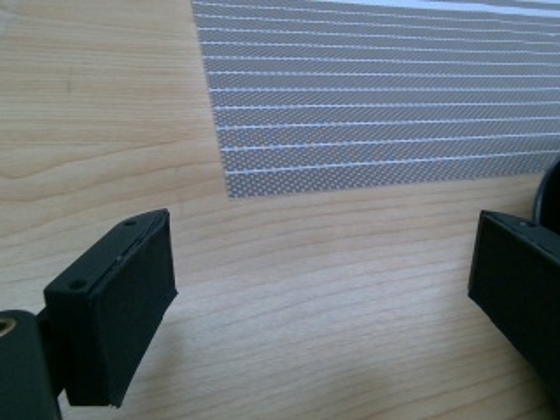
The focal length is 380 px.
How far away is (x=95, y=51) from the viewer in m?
0.185

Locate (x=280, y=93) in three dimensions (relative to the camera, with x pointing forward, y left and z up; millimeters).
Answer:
(192, -1, 59)

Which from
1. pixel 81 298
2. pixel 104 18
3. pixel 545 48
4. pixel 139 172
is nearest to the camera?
pixel 81 298

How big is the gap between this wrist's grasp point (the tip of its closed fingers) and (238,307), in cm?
3.9

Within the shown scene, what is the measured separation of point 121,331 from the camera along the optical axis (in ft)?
0.236

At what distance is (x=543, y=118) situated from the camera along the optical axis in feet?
0.728

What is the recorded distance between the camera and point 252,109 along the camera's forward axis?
182 millimetres

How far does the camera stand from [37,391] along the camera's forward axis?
0.159 ft

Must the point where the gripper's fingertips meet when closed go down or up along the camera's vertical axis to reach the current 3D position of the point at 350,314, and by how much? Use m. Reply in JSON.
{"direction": "down", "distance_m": 0.029}

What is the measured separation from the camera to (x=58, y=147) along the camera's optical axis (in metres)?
0.151

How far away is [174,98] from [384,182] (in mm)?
104

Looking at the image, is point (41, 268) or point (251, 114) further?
point (251, 114)

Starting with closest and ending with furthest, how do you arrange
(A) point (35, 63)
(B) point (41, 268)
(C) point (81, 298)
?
(C) point (81, 298), (B) point (41, 268), (A) point (35, 63)

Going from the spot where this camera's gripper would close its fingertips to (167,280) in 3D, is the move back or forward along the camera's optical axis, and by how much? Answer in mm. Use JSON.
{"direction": "back", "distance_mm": 20}

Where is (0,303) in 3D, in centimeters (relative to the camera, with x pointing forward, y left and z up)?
(11.7, 8.5, -2.8)

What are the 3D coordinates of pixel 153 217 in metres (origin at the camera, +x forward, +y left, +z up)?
(0.092, 0.030, -0.002)

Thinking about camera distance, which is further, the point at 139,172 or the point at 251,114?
the point at 251,114

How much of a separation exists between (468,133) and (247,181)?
0.412 ft

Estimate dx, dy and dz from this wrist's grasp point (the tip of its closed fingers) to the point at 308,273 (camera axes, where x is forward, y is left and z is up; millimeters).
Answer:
(26, 2, -16)

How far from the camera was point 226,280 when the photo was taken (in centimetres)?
13.3

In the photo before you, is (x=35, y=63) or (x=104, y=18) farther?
(x=104, y=18)

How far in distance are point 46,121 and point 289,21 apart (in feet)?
0.486

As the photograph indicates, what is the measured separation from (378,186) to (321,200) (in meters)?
0.029

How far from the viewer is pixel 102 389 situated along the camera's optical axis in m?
0.068

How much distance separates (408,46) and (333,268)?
0.171 meters

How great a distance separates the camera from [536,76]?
0.814 ft
